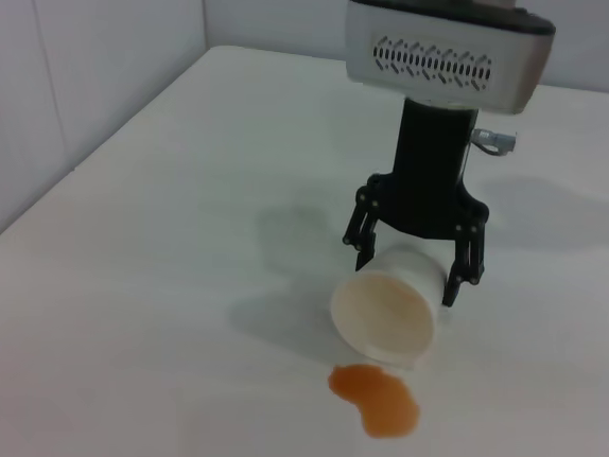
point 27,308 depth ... 48 centimetres
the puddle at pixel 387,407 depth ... 42 centimetres
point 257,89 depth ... 83 centimetres
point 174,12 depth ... 83 centimetres
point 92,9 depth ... 64 centimetres
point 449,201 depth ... 42 centimetres
